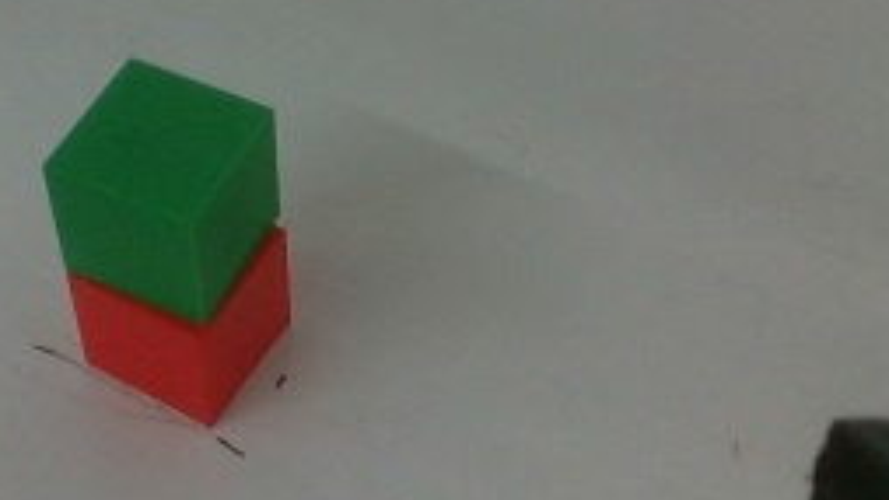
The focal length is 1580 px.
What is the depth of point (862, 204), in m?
0.563
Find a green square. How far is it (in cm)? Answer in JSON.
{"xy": [162, 166], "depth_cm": 45.5}
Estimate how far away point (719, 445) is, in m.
0.500
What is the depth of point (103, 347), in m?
0.515
